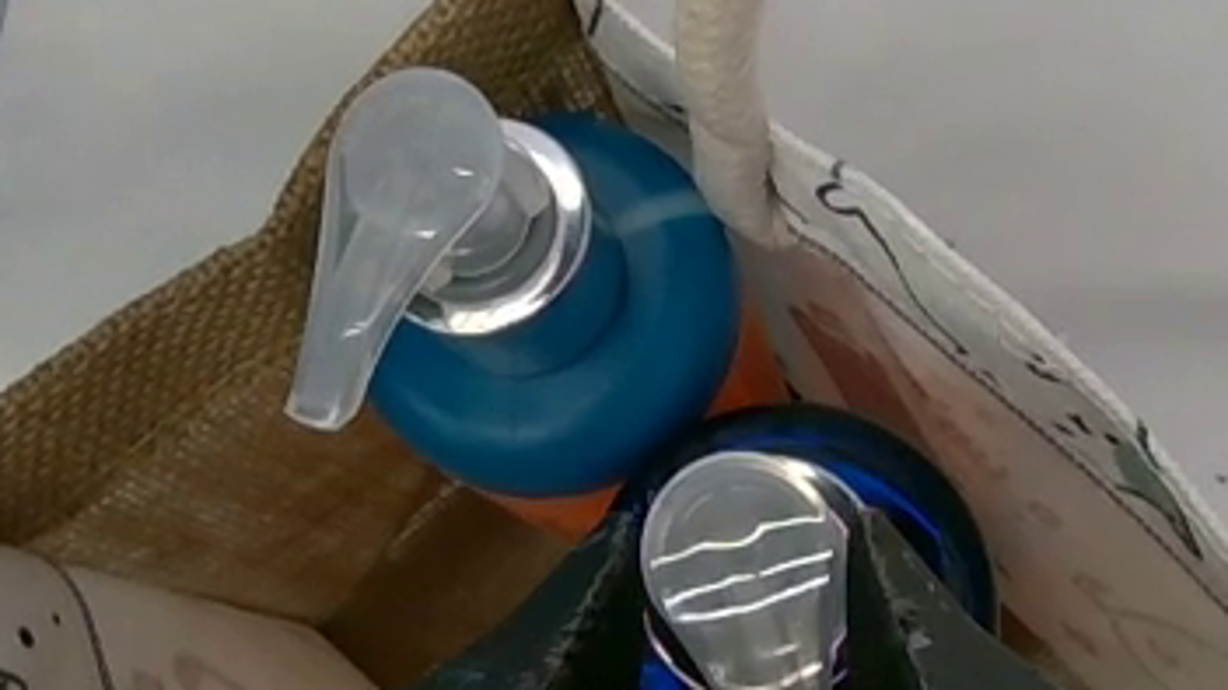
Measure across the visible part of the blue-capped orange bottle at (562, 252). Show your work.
Real size ≈ 5.3 cm
Endpoints: (465, 480), (615, 129)
Size in pixels = sqrt((615 - 465)^2 + (480 - 129)^2) = 382 px
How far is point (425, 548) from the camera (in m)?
0.315
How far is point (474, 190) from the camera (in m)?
0.146
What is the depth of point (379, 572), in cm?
31.0
